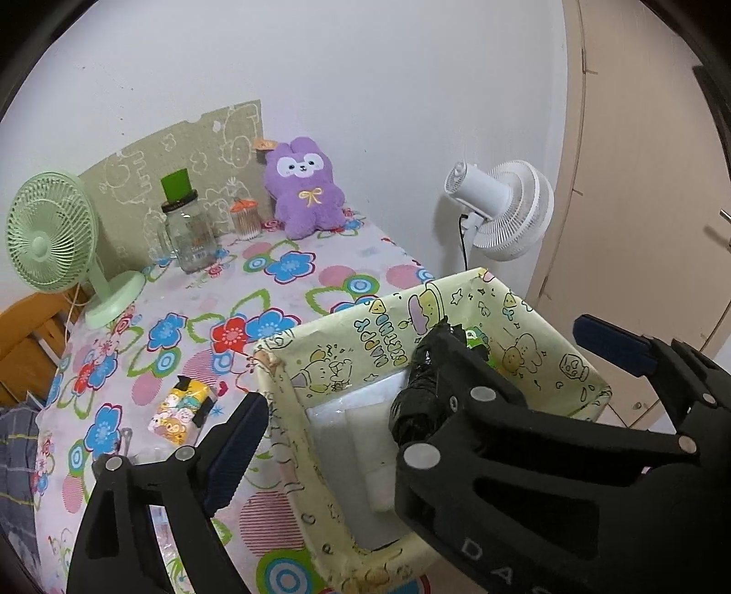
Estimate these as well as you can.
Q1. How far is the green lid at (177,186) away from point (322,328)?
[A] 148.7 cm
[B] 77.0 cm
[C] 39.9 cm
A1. C

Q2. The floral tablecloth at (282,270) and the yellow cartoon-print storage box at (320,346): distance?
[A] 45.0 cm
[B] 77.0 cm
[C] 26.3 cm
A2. C

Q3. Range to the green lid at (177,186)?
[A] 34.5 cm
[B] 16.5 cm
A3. A

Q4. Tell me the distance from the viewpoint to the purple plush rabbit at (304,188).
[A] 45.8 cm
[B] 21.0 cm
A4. A

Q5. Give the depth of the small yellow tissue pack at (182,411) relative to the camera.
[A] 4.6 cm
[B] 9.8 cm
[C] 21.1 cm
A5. C

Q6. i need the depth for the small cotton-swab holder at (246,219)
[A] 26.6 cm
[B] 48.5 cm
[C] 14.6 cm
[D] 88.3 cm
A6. B

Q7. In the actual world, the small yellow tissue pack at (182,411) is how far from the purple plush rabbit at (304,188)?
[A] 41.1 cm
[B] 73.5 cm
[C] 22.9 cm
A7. A

